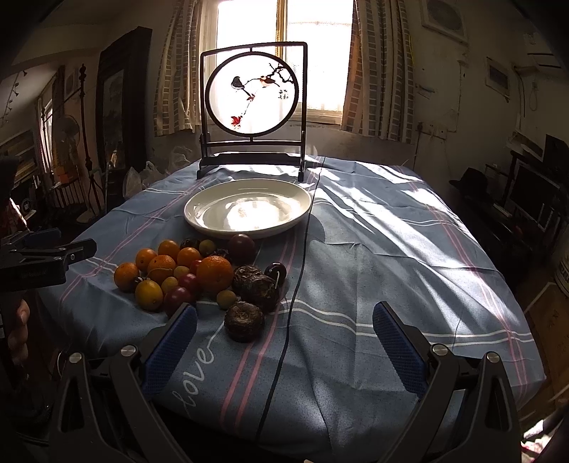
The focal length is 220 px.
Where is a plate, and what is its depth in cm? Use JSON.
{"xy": [249, 207], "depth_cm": 45.9}
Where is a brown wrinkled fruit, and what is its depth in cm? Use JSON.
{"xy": [244, 321], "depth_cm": 20.2}
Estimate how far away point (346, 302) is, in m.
0.25
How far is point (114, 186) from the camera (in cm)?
142.3
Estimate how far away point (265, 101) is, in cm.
59.1
